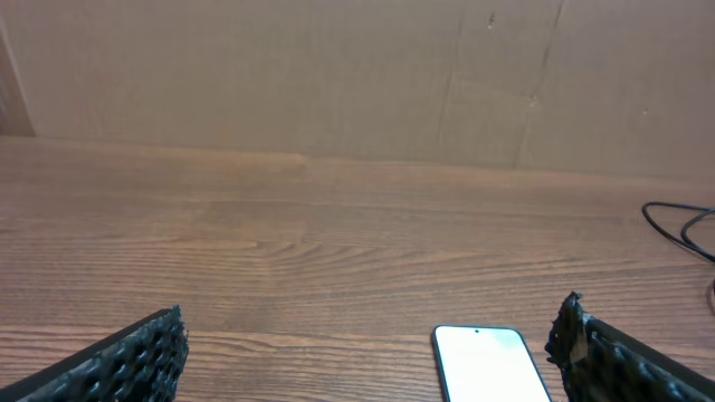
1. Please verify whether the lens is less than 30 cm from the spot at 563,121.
no
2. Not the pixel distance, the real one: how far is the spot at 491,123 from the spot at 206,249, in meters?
0.477
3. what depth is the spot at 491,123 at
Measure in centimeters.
60.3
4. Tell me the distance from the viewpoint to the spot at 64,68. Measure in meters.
0.549
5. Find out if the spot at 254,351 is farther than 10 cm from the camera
yes
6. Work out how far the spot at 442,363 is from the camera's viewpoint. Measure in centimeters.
27.8
